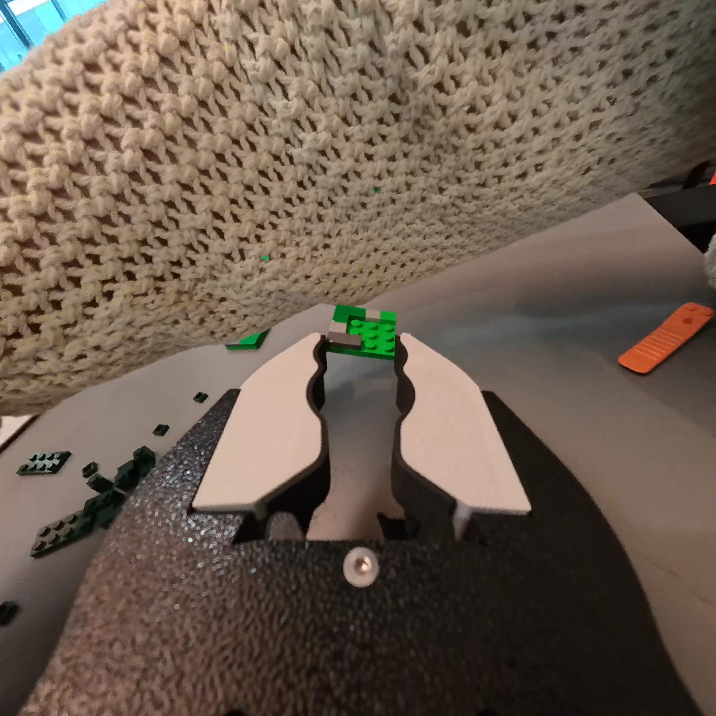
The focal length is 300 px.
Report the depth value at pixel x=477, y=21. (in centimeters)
9.3 cm.

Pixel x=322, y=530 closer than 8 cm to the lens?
No.

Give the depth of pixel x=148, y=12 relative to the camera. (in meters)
0.092 m.

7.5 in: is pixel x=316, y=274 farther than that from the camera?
No.

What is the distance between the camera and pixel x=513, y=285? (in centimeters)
26.4 cm.

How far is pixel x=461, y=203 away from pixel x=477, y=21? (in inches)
2.1 in.

